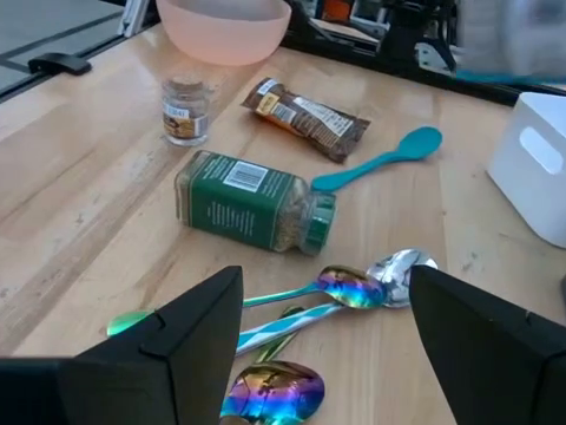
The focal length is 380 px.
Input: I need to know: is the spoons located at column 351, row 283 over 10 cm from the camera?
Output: yes
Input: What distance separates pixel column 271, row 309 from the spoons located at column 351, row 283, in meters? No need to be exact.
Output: 0.05 m
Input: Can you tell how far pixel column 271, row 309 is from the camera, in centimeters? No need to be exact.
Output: 24 cm
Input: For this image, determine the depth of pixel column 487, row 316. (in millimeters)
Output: 71 mm
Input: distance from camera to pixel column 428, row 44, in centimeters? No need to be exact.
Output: 56 cm
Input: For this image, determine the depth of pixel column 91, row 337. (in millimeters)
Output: 206 mm
